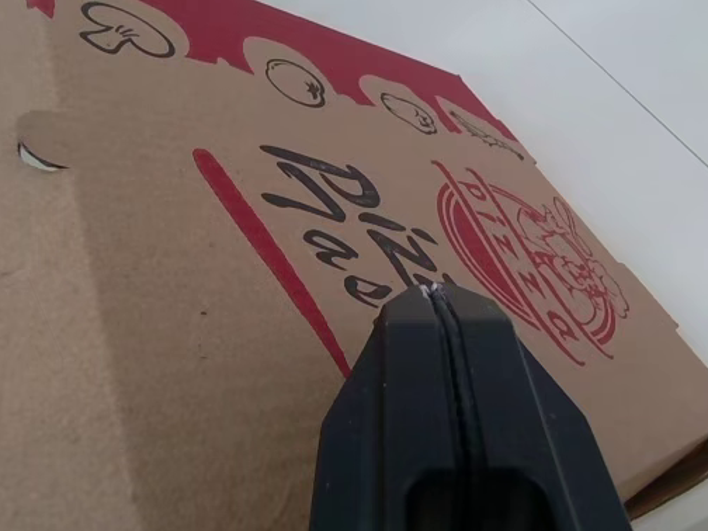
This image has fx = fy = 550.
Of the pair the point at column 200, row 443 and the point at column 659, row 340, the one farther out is the point at column 659, row 340.
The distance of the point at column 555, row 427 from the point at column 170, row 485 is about 2 inches.
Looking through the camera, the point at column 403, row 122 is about 7 inches away.
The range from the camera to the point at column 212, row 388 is 3 inches.
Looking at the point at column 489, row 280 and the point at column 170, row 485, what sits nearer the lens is the point at column 170, row 485.
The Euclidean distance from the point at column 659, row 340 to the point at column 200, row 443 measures 7 inches.
